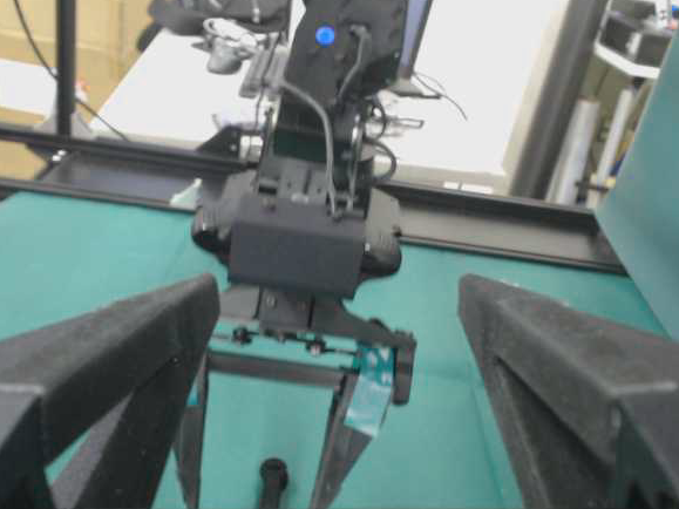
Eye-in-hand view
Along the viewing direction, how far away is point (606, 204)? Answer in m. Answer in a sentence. That's 0.99 meters.
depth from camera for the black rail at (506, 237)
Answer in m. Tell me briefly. Close to 0.92 meters.
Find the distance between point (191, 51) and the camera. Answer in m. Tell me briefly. Somewhere near 1.79 meters.
